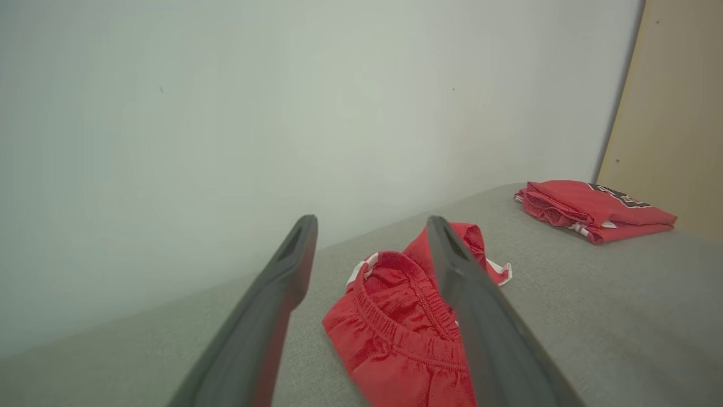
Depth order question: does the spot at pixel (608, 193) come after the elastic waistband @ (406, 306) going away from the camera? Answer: Yes
